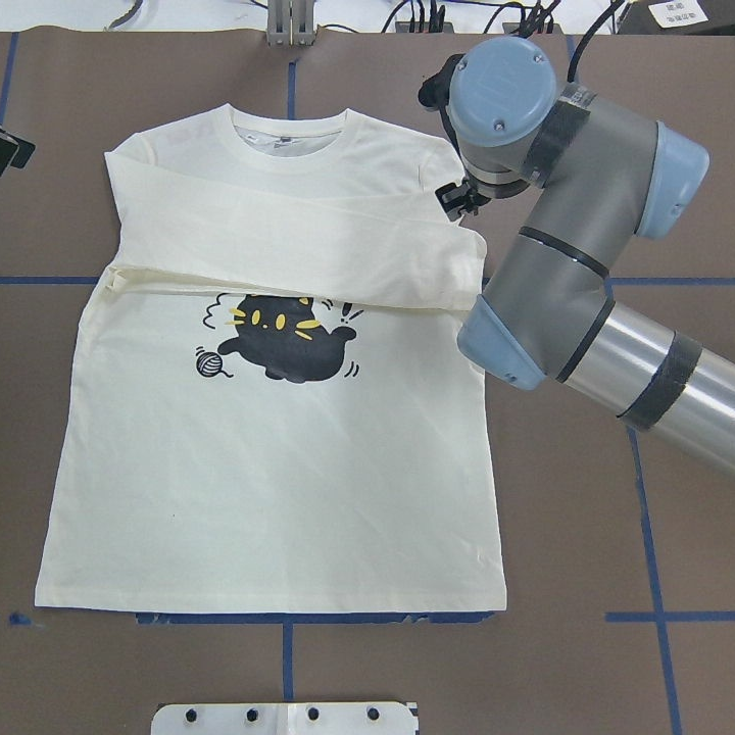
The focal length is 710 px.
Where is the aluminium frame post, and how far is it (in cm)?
(290, 22), 99.1 cm
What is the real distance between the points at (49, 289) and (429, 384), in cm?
48.4
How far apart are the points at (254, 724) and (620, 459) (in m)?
0.494
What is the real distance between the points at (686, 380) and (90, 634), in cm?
61.6
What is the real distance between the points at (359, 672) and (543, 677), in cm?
19.0
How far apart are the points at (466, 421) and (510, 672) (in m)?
0.271
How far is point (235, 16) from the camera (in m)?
1.194
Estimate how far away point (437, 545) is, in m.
0.783
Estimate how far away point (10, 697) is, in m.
0.729
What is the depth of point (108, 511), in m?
0.793
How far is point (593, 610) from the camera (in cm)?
76.4
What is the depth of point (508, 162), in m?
0.562
